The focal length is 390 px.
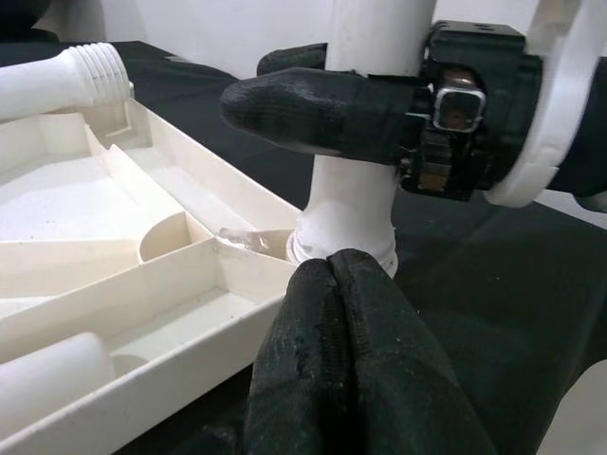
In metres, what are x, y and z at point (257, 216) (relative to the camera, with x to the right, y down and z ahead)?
(-0.035, -0.010, 0.273)

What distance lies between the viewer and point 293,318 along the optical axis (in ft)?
0.225

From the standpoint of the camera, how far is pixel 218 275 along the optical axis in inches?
8.71

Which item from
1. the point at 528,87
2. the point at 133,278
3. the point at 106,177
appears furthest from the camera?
the point at 106,177

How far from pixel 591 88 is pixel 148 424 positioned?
7.50 inches

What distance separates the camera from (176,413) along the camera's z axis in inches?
6.46

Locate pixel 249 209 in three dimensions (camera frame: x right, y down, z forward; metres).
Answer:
(-0.041, -0.015, 0.279)

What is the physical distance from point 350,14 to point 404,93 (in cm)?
3.2

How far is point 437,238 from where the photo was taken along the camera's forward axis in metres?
0.304

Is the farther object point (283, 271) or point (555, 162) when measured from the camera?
point (283, 271)

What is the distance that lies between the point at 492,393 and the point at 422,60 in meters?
0.162

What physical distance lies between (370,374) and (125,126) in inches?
15.84

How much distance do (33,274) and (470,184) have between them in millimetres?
214

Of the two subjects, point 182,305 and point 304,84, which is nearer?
point 304,84

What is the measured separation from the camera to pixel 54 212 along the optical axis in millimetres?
272

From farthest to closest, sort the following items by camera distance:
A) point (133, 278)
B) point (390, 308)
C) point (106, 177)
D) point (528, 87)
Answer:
point (106, 177) → point (133, 278) → point (528, 87) → point (390, 308)

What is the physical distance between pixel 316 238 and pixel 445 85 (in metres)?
0.096

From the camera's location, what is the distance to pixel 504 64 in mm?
113

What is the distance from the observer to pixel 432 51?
0.387ft

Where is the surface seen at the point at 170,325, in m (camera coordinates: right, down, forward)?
(-0.071, 0.049, 0.201)

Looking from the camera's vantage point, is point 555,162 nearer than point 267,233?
Yes

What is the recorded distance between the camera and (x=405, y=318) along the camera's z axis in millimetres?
67

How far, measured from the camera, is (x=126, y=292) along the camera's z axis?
186 millimetres
